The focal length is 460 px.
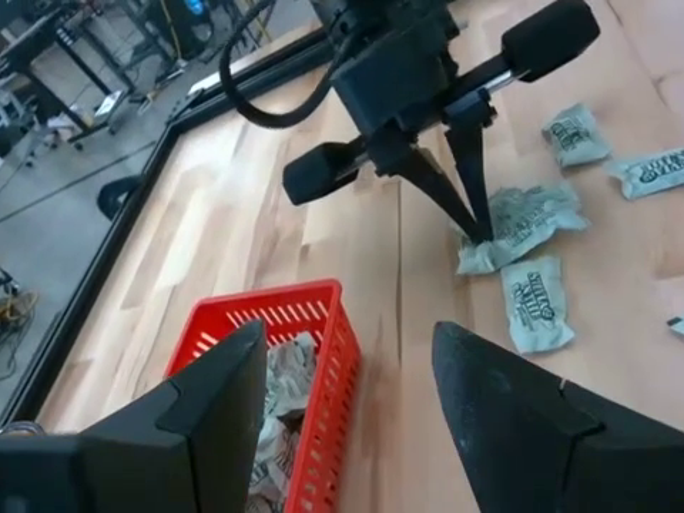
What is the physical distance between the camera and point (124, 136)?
146.53 inches

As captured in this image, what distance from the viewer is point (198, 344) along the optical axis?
294mm

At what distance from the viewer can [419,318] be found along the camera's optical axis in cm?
28.5

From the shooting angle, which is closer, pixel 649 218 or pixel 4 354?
pixel 649 218

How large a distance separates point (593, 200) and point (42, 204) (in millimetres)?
4267

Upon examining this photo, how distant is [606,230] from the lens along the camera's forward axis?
0.867ft

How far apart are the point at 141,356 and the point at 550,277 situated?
1.068 feet

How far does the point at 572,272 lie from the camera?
10.13 inches

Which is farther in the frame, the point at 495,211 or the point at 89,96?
the point at 89,96

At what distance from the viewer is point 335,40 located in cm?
27.1

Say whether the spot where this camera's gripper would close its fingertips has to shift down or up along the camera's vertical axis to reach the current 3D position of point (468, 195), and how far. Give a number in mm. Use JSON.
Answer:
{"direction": "up", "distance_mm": 56}

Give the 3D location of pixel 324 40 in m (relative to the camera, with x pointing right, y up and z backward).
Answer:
(-0.024, 0.280, -0.599)

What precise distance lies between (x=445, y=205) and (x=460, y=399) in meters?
0.204

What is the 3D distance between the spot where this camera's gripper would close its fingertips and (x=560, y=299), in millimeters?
176

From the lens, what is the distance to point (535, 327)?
0.793 feet

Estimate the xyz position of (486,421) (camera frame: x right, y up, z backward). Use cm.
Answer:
(2.5, -2.9, -8.2)

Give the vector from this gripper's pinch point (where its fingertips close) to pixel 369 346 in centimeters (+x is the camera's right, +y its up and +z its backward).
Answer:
(1.4, -3.6, -17.8)

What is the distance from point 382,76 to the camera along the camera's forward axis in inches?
8.65

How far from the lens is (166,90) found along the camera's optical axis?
3.865 metres

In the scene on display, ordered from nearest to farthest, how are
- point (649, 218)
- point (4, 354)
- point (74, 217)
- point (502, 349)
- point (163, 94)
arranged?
point (502, 349) < point (649, 218) < point (4, 354) < point (74, 217) < point (163, 94)

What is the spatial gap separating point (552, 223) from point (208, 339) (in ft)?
0.731

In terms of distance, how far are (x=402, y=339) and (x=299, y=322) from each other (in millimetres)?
63

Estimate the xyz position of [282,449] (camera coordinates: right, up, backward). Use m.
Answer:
(-0.029, -0.095, -0.223)

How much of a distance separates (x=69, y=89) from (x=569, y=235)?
15.309 feet

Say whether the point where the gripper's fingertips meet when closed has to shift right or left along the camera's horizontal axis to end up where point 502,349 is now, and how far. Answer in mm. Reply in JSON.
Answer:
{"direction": "right", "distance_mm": 28}

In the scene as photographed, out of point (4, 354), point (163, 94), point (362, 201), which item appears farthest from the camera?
point (163, 94)
